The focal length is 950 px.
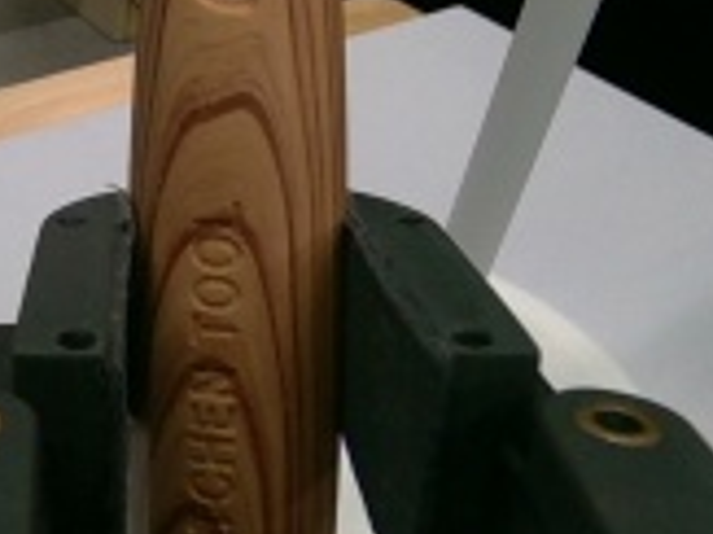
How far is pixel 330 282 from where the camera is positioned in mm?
98

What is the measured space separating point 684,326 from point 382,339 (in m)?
0.435

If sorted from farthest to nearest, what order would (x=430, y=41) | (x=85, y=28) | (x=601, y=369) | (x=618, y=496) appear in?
(x=85, y=28) → (x=430, y=41) → (x=601, y=369) → (x=618, y=496)

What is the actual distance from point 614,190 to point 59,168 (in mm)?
312

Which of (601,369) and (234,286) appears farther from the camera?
(601,369)

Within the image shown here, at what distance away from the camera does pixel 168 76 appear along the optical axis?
0.299 feet

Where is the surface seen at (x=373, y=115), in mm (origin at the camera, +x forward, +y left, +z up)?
(593, -8, 92)

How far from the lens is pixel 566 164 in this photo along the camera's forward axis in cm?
59.3

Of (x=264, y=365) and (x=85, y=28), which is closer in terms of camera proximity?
(x=264, y=365)

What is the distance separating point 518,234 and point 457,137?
88 millimetres

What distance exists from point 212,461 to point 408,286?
0.088ft

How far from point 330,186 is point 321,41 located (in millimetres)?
14

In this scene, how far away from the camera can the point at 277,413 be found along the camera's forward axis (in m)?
0.096

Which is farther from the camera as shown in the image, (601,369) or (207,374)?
(601,369)

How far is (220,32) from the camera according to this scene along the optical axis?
3.58 inches

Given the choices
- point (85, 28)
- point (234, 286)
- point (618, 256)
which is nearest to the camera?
point (234, 286)

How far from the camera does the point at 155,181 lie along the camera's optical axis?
3.64 inches

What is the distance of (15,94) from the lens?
1.806 feet

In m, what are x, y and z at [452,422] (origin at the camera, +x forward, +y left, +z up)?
(0.080, -0.007, -0.012)

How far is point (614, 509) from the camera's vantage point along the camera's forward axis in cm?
6.7

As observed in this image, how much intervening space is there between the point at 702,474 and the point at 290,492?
4.0 cm

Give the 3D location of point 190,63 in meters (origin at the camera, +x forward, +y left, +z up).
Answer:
(0.091, 0.016, 0.020)

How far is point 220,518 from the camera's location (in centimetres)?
9.6
